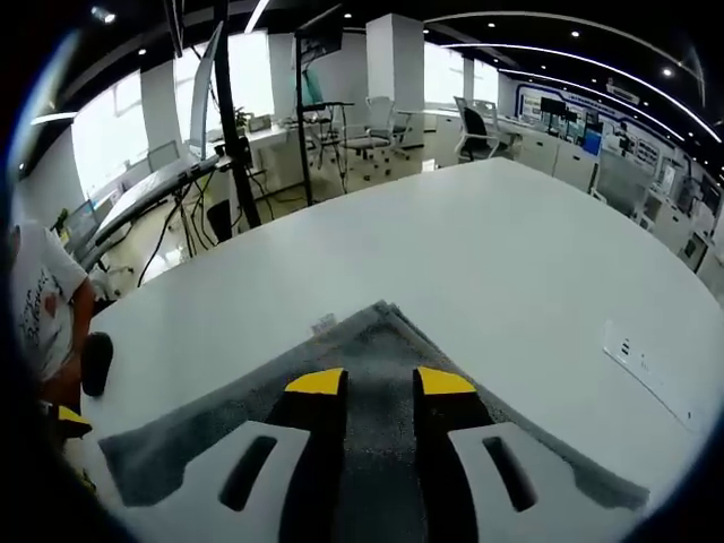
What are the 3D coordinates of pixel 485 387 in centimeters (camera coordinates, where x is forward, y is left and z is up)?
(14.9, -8.5, -9.5)

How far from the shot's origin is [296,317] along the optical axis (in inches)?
8.25

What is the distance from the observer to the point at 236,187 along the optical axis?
1.606 ft

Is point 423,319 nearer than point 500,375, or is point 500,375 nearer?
point 500,375

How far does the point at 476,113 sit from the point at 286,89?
10.507 feet

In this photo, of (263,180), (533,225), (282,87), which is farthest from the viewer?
(282,87)

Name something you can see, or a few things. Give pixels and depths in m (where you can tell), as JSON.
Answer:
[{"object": "small white sticker", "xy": [629, 348]}, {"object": "small white label", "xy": [324, 325], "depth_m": 0.203}, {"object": "towel", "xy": [372, 339], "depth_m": 0.184}]

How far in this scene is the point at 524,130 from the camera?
6.479ft

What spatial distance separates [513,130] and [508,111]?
453.9 cm

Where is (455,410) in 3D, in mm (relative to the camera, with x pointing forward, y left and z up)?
(71, -29, -53)

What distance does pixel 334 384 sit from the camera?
0.279ft

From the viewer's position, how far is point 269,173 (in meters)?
2.50

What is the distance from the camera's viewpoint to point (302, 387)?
8.0 cm

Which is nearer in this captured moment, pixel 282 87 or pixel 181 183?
pixel 181 183

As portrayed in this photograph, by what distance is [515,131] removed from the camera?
1912 mm

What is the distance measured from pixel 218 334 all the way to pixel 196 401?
0.243 feet

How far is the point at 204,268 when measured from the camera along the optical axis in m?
0.27

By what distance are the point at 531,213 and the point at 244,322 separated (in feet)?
1.54
